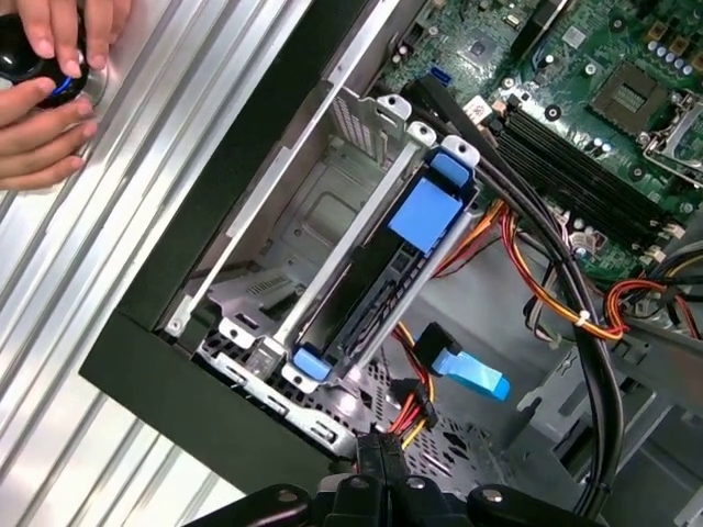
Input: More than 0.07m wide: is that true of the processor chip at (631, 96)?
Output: No
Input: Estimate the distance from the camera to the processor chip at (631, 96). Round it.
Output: 0.31m
